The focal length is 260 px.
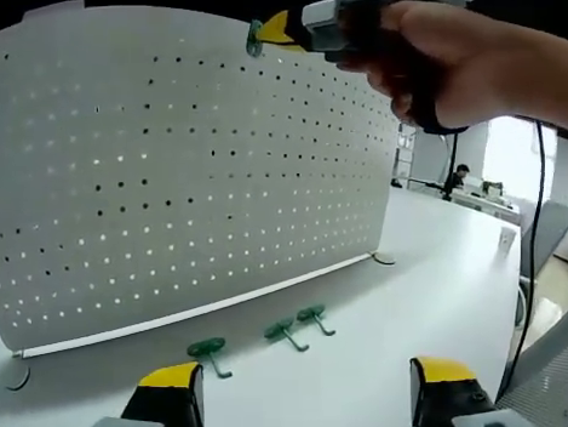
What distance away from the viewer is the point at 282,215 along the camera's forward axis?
36.5 centimetres

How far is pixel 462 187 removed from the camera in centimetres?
334.8

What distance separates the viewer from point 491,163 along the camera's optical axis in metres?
4.082

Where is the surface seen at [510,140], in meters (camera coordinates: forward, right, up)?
(3.695, 4.709, 1.785)

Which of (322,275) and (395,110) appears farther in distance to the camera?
(322,275)

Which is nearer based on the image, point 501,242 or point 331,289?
point 331,289

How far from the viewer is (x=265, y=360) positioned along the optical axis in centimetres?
24.6

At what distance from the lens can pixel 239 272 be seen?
343mm

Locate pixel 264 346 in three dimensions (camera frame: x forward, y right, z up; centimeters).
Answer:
(26.9, -2.5, -15.2)

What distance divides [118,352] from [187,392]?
0.233 metres

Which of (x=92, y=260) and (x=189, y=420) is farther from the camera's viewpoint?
(x=92, y=260)

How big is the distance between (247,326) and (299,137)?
0.261 metres

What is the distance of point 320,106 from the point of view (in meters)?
0.352

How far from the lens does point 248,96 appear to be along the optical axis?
283mm

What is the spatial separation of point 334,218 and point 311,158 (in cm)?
12.2

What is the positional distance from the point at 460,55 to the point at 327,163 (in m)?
0.292

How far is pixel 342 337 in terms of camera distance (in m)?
0.289

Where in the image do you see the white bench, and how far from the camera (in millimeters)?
(326, 423), 168 millimeters
